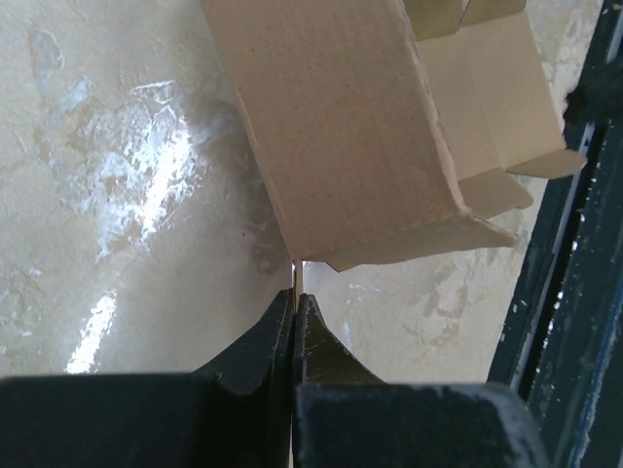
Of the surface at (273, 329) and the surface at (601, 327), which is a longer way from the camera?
The surface at (601, 327).

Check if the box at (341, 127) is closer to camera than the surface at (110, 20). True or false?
True.

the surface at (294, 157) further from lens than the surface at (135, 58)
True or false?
False.

